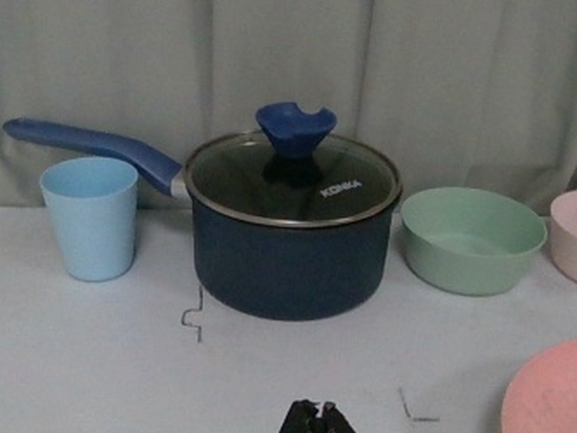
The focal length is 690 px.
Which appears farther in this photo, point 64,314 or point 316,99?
point 316,99

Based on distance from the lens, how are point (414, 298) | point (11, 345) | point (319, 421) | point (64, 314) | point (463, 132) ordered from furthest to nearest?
point (463, 132)
point (414, 298)
point (64, 314)
point (11, 345)
point (319, 421)

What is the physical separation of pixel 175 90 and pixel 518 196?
34.1 centimetres

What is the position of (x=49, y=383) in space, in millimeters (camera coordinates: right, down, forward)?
(-162, 113, 451)

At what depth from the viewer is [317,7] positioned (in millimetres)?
551

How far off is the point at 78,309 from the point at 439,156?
338 millimetres

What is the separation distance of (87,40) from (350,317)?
0.301 m

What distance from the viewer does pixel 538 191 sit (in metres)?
0.676

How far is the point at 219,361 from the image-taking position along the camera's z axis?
1.584 feet

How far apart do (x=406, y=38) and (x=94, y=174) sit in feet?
0.895

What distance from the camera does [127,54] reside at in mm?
560

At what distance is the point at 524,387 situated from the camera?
42.8cm

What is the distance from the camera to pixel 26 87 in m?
0.575

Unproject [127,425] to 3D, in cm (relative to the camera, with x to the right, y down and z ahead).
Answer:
(-10.2, 13.2, 42.2)

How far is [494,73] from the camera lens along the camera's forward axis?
59.8cm

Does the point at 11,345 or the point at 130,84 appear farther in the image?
the point at 130,84

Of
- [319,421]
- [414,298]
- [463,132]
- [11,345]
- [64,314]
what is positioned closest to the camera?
[319,421]

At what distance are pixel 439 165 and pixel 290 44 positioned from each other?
0.177 metres

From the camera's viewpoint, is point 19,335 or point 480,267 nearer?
point 19,335

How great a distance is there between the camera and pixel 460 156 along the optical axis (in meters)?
0.633

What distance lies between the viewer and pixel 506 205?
2.051 ft

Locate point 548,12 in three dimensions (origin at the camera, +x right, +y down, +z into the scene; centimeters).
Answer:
(20.7, -16.2, 58.0)

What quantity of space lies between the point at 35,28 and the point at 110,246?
0.595ft
